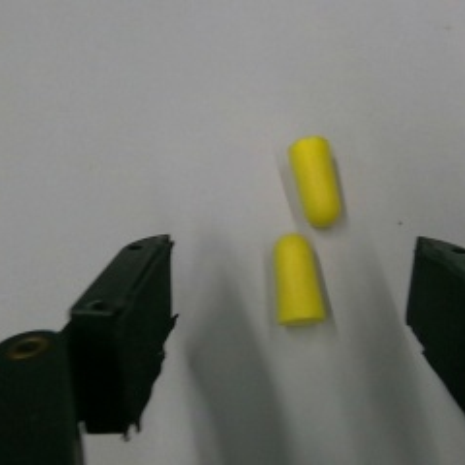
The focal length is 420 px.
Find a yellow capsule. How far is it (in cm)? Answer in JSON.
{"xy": [310, 159], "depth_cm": 11.8}
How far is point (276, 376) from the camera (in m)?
0.112
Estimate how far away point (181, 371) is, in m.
0.115
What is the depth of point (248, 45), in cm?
14.7
